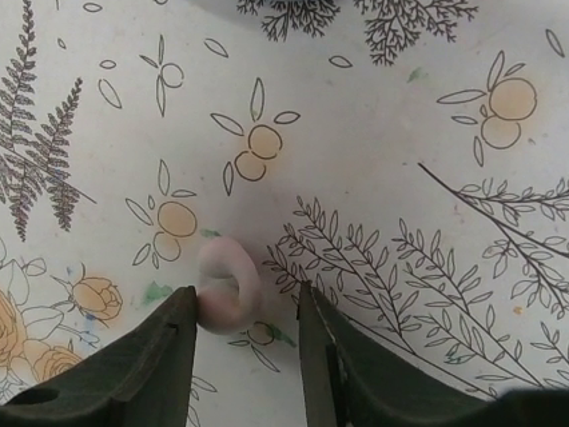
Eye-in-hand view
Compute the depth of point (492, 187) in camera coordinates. 5.2 inches.
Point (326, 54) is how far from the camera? 5.2 inches.
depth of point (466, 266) 5.4 inches.
